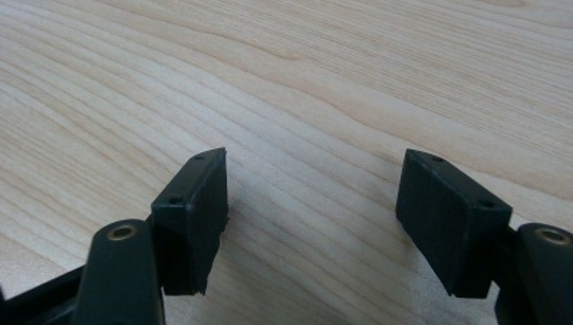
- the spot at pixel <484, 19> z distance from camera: 16.1 centimeters
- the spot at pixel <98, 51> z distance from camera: 14.6 centimeters
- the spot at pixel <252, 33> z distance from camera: 15.3 centimeters
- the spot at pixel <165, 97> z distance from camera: 13.3 centimeters
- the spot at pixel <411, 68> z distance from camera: 14.4 centimeters
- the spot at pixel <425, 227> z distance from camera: 8.0 centimeters
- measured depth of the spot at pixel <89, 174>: 11.4 centimeters
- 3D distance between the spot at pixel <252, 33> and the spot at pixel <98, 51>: 7.4 centimeters
